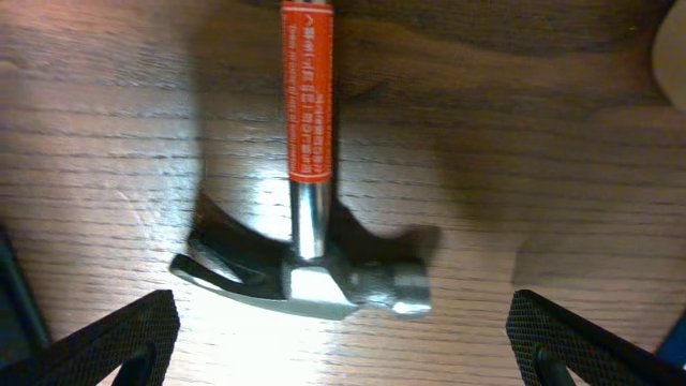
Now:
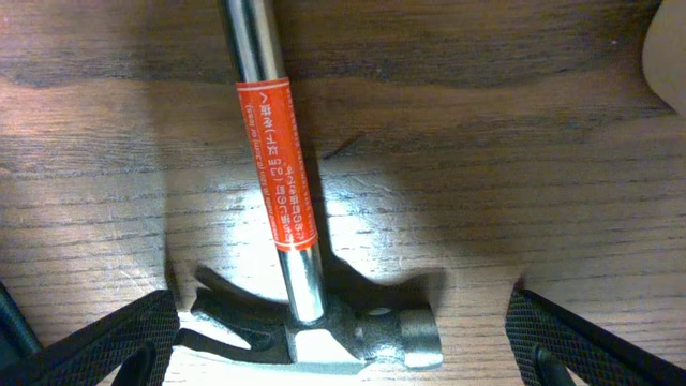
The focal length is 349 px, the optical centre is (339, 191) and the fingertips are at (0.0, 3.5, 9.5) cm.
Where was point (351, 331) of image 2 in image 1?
[347, 274]
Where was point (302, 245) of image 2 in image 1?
[318, 178]
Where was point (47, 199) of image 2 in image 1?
[53, 104]
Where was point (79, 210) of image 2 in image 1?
[86, 120]
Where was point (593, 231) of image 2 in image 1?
[579, 208]
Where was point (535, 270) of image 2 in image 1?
[522, 240]
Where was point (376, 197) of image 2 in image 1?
[389, 148]
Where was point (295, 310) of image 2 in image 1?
[298, 244]
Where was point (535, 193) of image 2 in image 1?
[535, 164]
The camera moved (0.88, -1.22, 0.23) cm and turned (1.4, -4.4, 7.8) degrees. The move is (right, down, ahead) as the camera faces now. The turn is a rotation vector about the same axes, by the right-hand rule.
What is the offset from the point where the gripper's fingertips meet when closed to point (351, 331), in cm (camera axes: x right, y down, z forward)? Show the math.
Match in image 1: (347, 274)
Lens distortion: small
Corrected for the turn = (347, 274) rotated by (-1.4, 4.4, -7.8) degrees = (386, 280)
Parallax in y = 280 − 331 = -51 px
Pixels from centre = 280 − 191 = 89 px
Depth = (focal length × move down − pixels from centre × move ahead) / parallax = (349 × (-1.22) − 89 × 0.23) / (-51) = (-425.78 − 20.47) / (-51) = -446.25 / (-51) = 8.8 cm
Right of the camera = (x − centre x) × depth / focal length = (351 − 339) × 8.8 / 349 = 0.3 cm
Down from the camera = (y − centre y) × depth / focal length = (331 − 191) × 8.8 / 349 = 3.5 cm
From the fingertips = (right, down, depth) − fingertips = (0.3, 3.5, 8.8) − (0.0, 3.5, 9.5) = (0.3, 0.0, -0.7) cm
Between the fingers? yes
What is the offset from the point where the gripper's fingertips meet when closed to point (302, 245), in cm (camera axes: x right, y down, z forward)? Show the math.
Match in image 1: (318, 178)
Lens distortion: small
Corrected for the turn = (318, 178) rotated by (-1.4, 4.4, -7.8) degrees = (344, 188)
Parallax in y = 188 − 245 = -57 px
Pixels from centre = 188 − 191 = -3 px
Depth = (focal length × move down − pixels from centre × move ahead) / parallax = (349 × (-1.22) − (-3) × 0.23) / (-57) = (-425.78 − (-0.69)) / (-57) = -425.09 / (-57) = 7.5 cm
Right of the camera = (x − centre x) × depth / focal length = (302 − 339) × 7.5 / 349 = -0.8 cm
Down from the camera = (y − centre y) × depth / focal length = (245 − 191) × 7.5 / 349 = 1.2 cm
From the fingertips = (right, down, depth) − fingertips = (-0.8, 1.2, 7.5) − (0.0, 3.5, 9.5) = (-0.8, -2.3, -2.0) cm
Between the fingers? no
